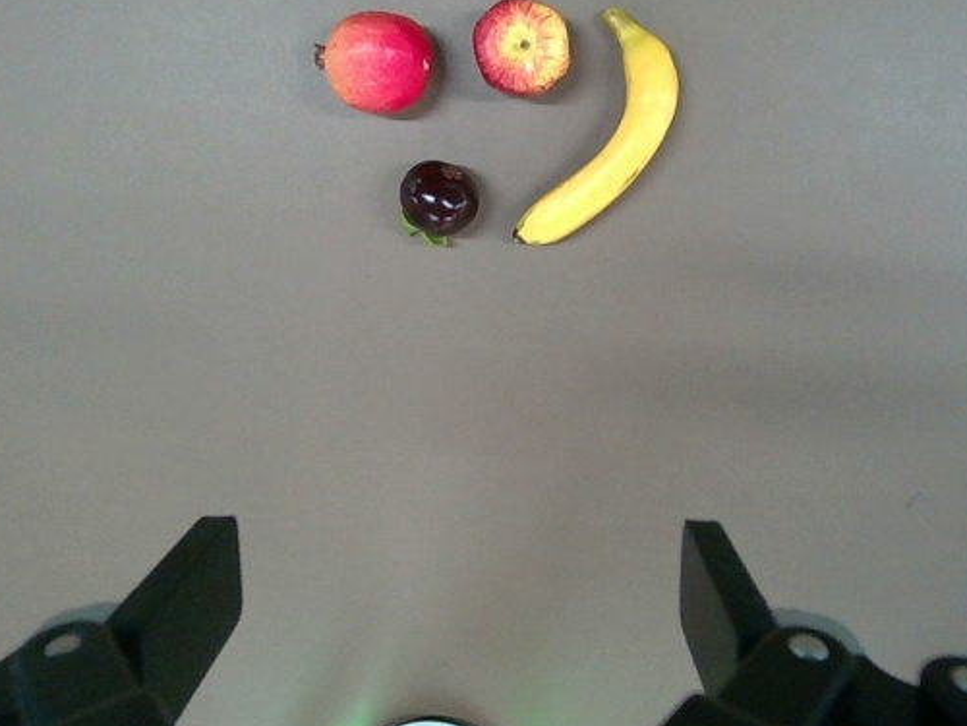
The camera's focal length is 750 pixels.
TCP correction for the apple at (521, 39) = 20 mm to the right, 195 mm up
sideways move to the small dark fruit at (438, 194) = 42 mm to the left
Vertical direction from the gripper's centerline to the banana in wrist view = Up
side shift to align with the banana = 69 mm to the right
